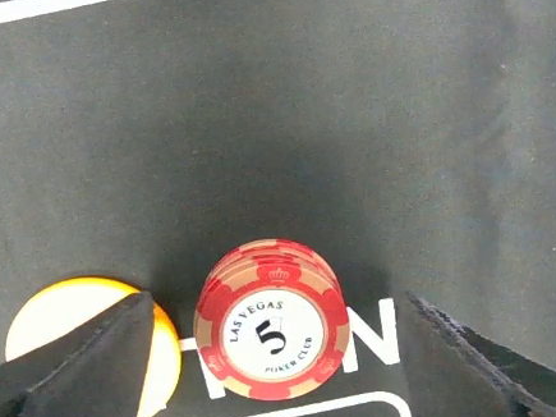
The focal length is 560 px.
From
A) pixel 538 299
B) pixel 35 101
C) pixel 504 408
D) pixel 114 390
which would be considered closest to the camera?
pixel 504 408

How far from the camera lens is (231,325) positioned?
0.14m

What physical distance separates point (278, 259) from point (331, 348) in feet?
0.09

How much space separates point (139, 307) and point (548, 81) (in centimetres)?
12.0

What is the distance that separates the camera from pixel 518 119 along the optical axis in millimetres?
148

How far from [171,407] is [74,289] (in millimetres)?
47

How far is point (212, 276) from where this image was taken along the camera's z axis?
0.478 feet

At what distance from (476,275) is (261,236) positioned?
0.06 m

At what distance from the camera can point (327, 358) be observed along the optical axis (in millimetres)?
144

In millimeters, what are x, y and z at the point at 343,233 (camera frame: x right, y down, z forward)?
(18, 7, 153)

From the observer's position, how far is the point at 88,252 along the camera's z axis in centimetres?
15.0

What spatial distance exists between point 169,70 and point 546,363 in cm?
14.1

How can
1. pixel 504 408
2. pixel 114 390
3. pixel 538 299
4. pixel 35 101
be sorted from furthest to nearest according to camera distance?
pixel 538 299
pixel 35 101
pixel 114 390
pixel 504 408

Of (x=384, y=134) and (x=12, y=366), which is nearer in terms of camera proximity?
(x=12, y=366)

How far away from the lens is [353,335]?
0.531ft

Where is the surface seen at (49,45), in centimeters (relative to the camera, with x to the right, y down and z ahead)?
(-5.5, -3.9, 13.5)

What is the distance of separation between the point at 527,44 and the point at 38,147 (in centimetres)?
12.7

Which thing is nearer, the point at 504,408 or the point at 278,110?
the point at 504,408

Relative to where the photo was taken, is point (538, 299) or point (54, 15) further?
point (538, 299)

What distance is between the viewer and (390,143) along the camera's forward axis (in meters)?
0.15

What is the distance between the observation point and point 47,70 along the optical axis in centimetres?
13.7

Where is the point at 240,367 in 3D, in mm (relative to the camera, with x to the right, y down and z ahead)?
(-10, 41, 142)

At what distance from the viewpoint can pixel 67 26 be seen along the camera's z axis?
13.4cm
